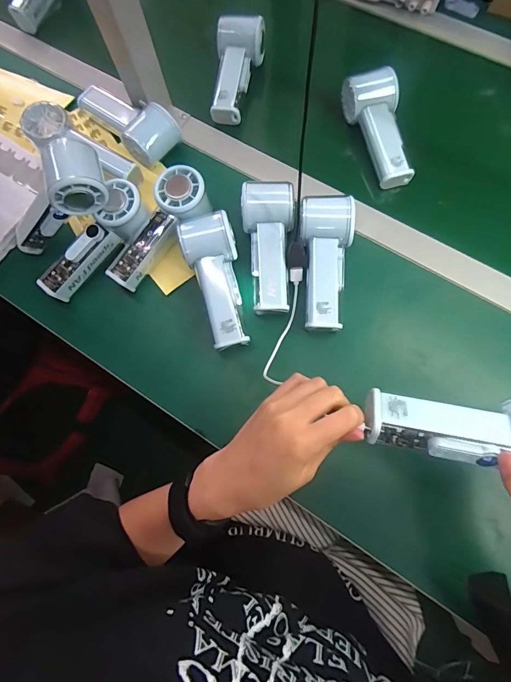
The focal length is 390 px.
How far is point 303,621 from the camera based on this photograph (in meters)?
0.410

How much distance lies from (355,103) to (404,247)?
19.5 centimetres

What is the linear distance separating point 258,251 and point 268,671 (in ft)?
1.183

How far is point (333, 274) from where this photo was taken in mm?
417

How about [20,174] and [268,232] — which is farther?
[20,174]

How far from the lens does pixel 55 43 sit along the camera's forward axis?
624 millimetres

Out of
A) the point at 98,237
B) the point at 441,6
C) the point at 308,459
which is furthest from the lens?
the point at 441,6

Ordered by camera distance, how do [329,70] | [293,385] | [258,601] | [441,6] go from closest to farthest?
[293,385] → [258,601] → [441,6] → [329,70]

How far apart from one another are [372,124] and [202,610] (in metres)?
0.541

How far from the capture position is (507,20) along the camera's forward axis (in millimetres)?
527

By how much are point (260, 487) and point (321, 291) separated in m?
0.215

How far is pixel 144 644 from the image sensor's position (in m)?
0.263

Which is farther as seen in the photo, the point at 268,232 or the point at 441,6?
the point at 441,6

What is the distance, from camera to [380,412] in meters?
0.287

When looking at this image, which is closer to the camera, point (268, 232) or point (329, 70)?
point (268, 232)

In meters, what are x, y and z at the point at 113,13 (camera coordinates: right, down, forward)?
(-0.147, -0.339, 0.376)

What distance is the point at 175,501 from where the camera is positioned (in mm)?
333

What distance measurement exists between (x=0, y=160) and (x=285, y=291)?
42.1cm

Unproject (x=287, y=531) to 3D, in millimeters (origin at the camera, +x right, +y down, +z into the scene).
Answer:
(43, 245, 526)

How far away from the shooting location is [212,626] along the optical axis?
0.307 meters

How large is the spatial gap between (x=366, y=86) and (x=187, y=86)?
656mm

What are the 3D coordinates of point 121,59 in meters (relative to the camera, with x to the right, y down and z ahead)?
(-0.157, -0.333, 0.433)

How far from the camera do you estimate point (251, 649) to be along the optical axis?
1.009 ft
